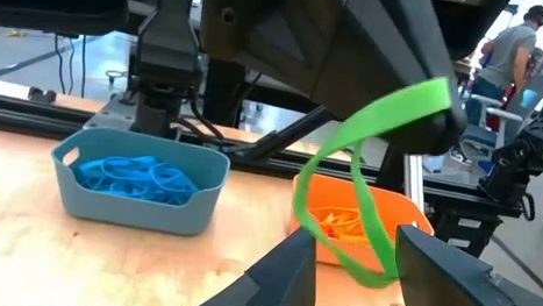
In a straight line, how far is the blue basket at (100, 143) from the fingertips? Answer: 38.7 centimetres
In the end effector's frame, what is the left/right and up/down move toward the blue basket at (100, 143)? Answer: 24.8 centimetres left and 4.2 centimetres down
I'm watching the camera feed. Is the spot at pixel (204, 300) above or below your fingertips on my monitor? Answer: below
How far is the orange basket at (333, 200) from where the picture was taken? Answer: 45.3 centimetres
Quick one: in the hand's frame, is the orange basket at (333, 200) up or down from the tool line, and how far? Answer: 11.9 centimetres down
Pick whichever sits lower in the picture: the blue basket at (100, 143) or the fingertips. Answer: the fingertips
